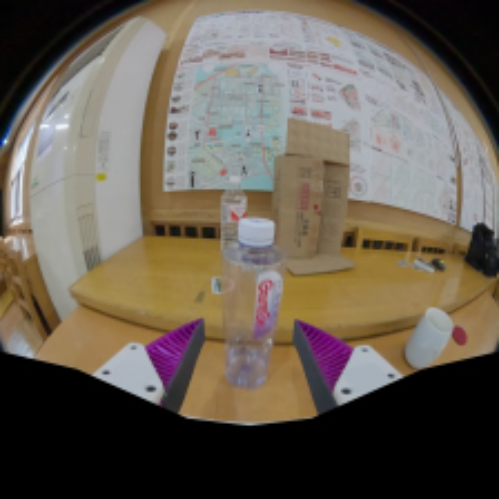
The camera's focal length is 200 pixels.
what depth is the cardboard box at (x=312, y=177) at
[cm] About 48.0 cm.
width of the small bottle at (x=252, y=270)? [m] About 0.054 m.
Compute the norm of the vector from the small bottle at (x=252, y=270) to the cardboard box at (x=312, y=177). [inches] About 16.4 in.
